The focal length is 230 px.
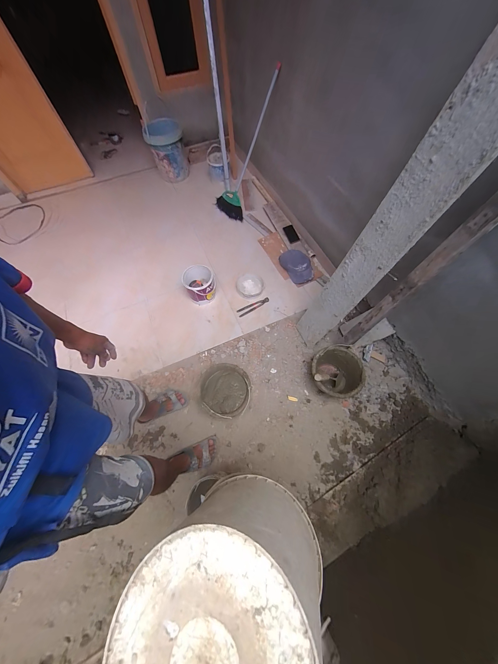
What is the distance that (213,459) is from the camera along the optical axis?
3.462ft

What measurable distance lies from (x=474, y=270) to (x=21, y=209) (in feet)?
8.91

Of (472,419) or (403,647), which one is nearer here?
(403,647)

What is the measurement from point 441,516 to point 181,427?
1039mm

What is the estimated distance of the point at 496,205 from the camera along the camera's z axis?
21.34 inches

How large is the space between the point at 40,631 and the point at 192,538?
1.12 meters

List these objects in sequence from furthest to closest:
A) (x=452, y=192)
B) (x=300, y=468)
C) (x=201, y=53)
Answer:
(x=201, y=53)
(x=300, y=468)
(x=452, y=192)

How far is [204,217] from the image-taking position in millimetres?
1863

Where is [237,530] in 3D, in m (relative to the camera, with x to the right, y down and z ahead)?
(-0.016, 0.278, 0.337)

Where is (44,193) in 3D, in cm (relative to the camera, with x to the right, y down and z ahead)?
(-161.8, -110.4, 175.9)

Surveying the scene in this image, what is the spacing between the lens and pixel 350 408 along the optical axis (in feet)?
3.82

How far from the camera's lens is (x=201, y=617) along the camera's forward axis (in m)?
0.31

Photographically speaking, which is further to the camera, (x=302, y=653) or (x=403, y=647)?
(x=403, y=647)

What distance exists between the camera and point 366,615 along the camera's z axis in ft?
2.12

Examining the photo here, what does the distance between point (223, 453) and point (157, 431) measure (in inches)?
13.12

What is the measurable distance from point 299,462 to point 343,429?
0.26 m

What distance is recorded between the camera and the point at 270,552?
323 mm

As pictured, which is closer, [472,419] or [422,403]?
[472,419]

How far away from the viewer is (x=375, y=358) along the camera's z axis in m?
1.25

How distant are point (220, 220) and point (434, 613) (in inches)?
82.13

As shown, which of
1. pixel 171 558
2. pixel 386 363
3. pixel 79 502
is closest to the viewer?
pixel 171 558

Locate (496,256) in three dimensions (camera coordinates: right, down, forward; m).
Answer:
(0.733, -0.226, 0.682)

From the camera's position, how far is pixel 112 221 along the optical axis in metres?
1.93
